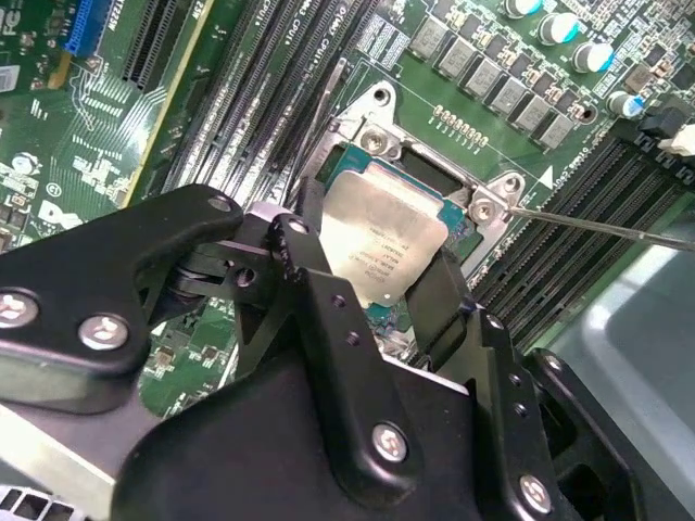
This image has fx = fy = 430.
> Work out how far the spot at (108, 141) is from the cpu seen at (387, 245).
10.3 cm
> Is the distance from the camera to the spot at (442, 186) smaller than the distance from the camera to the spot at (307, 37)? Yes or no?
no
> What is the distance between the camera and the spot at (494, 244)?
16.7 cm
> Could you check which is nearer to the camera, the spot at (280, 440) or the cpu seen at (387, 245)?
the spot at (280, 440)
